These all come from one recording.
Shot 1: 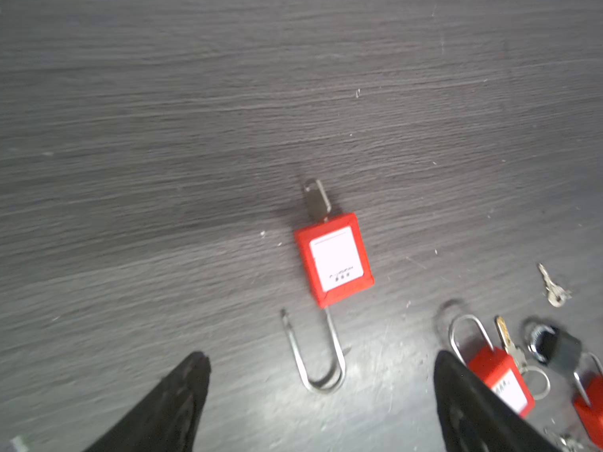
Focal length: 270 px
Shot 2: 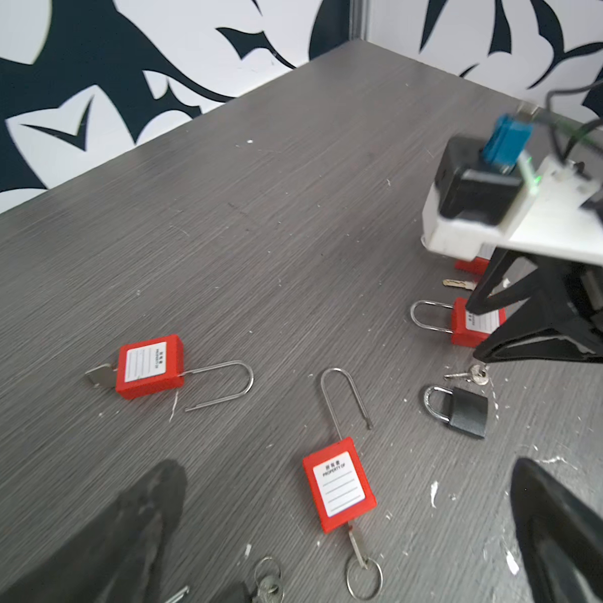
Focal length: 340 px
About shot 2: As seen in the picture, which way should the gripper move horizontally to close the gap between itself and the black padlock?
right
